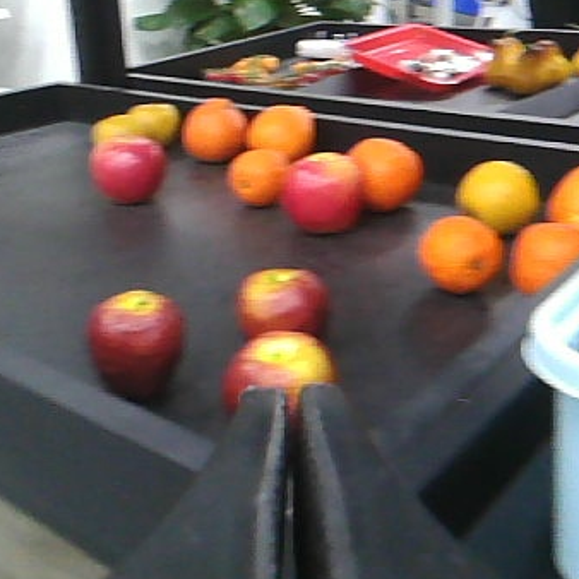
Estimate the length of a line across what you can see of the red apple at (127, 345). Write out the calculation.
Physical span ≈ 6.8 cm
Edges: (89, 345), (182, 345)
Span in pixels = 182 - 89 = 93 px
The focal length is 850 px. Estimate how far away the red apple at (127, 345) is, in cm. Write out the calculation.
Depth = focal length · physical span / span in pixels = 850 · 6.8 / 93 = 62.2 cm
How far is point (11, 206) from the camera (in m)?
1.127
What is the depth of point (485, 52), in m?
1.813
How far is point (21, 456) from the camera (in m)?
0.581
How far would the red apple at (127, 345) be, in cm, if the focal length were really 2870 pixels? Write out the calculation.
Depth = focal length · physical span / span in pixels = 2870 · 6.8 / 93 = 209.8 cm
